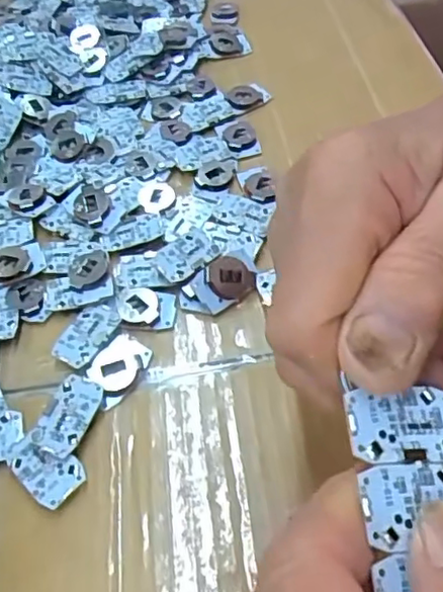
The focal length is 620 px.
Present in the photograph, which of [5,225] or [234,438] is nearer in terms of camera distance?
[234,438]

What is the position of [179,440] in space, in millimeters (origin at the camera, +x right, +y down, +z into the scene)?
(-15, 51, 230)

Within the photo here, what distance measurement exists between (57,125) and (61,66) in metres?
0.049

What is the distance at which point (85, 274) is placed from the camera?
0.263 meters

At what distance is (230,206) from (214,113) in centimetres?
7.3

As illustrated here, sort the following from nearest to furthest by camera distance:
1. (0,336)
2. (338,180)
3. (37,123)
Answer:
(338,180) → (0,336) → (37,123)

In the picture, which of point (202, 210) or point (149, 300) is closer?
point (149, 300)

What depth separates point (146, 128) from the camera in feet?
1.088

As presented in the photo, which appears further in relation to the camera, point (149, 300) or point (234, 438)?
point (149, 300)

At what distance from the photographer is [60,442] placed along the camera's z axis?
0.733ft

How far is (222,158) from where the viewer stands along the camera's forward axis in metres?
0.312

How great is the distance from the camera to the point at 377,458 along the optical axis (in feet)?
0.501

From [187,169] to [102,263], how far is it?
74 millimetres

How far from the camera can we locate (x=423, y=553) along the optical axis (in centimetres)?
13.9

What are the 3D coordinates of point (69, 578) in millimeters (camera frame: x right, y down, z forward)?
(-48, 88, 206)

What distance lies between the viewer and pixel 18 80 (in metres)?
0.339

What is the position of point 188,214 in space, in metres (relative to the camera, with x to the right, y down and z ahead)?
(-0.015, -0.039, 0.289)

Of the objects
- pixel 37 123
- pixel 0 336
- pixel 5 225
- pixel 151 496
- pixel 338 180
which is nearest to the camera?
pixel 338 180

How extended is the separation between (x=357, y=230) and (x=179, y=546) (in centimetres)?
11.9

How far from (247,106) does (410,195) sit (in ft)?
0.630

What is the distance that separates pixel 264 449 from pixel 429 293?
0.313 feet

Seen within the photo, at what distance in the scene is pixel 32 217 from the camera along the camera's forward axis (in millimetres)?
288

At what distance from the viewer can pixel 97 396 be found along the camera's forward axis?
234 mm
